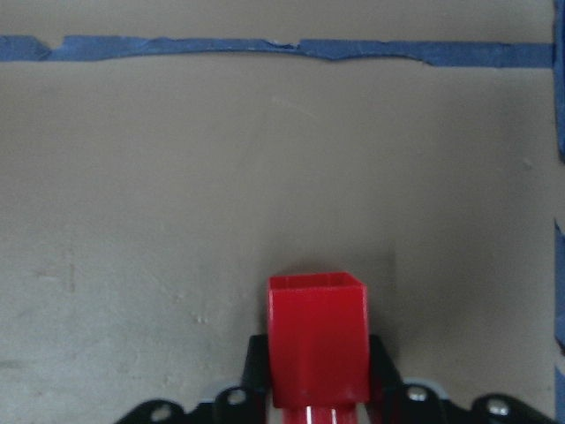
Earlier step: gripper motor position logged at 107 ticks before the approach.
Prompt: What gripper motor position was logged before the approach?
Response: It was logged at 107 ticks.

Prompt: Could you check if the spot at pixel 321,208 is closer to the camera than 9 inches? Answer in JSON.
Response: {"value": true}

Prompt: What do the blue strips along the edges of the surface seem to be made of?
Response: They look like torn strips of masking or painter's tape.

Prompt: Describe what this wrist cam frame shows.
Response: A shiny red block-like object sits between black gripper fingers over a plain greyish-tan surface, with torn blue tape along the top and right edges.

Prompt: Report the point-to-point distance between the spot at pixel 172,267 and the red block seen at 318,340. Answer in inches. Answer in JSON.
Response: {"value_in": 2.6}

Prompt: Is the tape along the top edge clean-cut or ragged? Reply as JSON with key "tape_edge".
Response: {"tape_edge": "ragged"}

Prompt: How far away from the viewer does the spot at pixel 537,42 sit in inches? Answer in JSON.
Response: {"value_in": 6.5}

